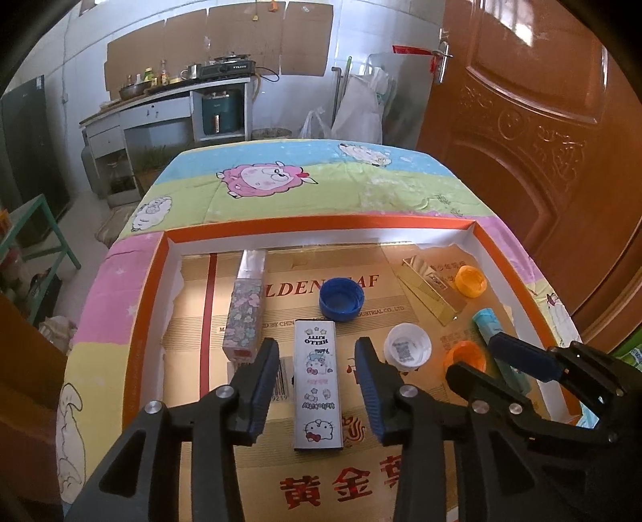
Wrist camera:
Please report the distance between the lens and the floral box at pixel (243, 311).
A: 4 inches
B: 6 inches
C: 9 inches
D: 13 inches
=> B
What's the as-the-crow-flies distance from the floral box at pixel (243, 311) to the spot at (314, 341)?
A: 1 inch
B: 2 inches
C: 3 inches
=> B
For my depth test, please say which of the blue cap at pixel (341, 299) and the Hello Kitty box at pixel (317, 382) is the farther object.
A: the Hello Kitty box
B: the blue cap
=> B
The spot at (419, 328): more than 10 inches from the lens or not?
A: Yes
B: No
=> B
Could you work out the distance between the white cap at pixel (407, 347) and the orange-rimmed tray at pixel (313, 225)?
A: 3 inches
B: 5 inches
C: 7 inches
=> B
Distance from camera to the spot at (450, 319): does it exceed 20 inches?
A: No
B: Yes
=> A
How far does the camera sit from the orange-rimmed tray at pixel (313, 225)?
A: 4 inches
B: 8 inches
=> B
Depth estimate for the spot at (239, 357), please.
A: 5 inches
B: 10 inches
C: 3 inches
D: 1 inch
=> A
